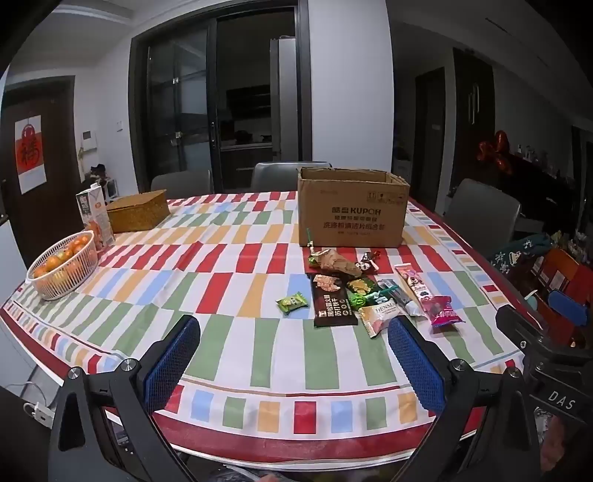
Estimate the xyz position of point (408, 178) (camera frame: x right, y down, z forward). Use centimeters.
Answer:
(194.0, -125.4, 337.6)

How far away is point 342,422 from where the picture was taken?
0.18 metres

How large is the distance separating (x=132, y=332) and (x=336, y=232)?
1.436ft

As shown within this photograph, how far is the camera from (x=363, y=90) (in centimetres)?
125.0

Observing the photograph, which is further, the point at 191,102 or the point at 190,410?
the point at 191,102

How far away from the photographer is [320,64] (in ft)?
3.85

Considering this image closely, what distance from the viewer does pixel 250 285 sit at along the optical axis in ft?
1.28

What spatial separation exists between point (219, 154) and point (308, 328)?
173.8cm

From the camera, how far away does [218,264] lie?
1.484 feet

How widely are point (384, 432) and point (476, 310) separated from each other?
27.7 centimetres

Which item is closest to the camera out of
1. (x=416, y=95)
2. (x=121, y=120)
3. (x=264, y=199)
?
(x=264, y=199)

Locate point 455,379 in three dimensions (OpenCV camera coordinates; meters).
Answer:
(0.056, 0.044, 0.055)

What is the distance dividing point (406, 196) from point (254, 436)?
47.9 centimetres

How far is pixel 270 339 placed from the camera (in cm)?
29.1

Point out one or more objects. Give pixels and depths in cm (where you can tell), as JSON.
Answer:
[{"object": "juice carton", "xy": [95, 217]}, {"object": "table", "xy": [237, 334], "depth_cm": 29.7}, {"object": "woven box", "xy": [138, 210], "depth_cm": 60.2}]

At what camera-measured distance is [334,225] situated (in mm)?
473

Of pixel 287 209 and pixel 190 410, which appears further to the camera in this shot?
pixel 287 209

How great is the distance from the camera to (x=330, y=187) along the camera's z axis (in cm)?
43.0
